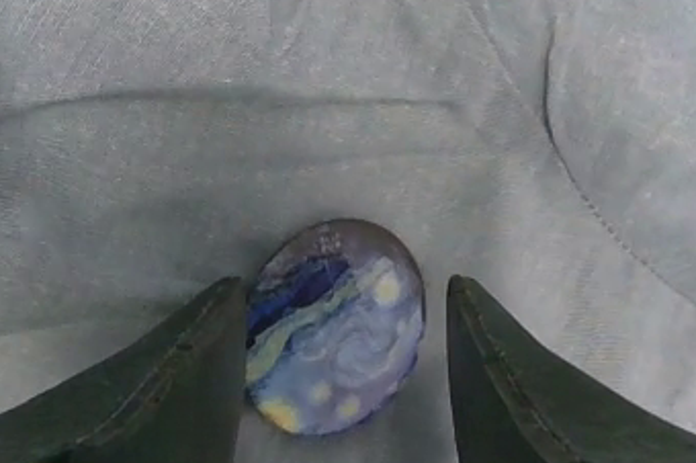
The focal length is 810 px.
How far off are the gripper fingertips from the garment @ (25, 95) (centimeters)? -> Approx. 6.4 cm.
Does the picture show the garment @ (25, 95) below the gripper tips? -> No.
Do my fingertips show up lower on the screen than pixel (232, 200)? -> Yes.
